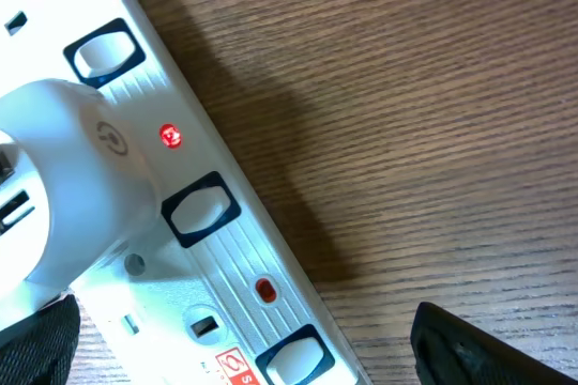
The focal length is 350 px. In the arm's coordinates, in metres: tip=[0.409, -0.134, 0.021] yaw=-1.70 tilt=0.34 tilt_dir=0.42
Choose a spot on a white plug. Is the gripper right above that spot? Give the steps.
White plug: pixel (0, 251)
Spot straight below the gripper: (251, 304)
Offset right in the image ≈ -0.049 m
Offset up in the image ≈ 0.025 m
Image right, in the arm's axes = (cos(yaw), sin(yaw)) = (cos(-1.70), sin(-1.70)) = (-0.129, -0.992)
Image up, in the arm's axes = (-sin(yaw), cos(yaw)) = (0.992, -0.129)
Move = offset right × image right + offset up × image up = -0.049 × (-0.129, -0.992) + 0.025 × (0.992, -0.129) = (0.031, 0.045) m
New position = tip + move = (0.409, -0.134) + (0.031, 0.045) = (0.440, -0.089) m
Distance to move = √(0.031² + 0.045²) = 0.055 m
Lined up (within 0.02 m)? 0.055 ≥ 0.02, so no
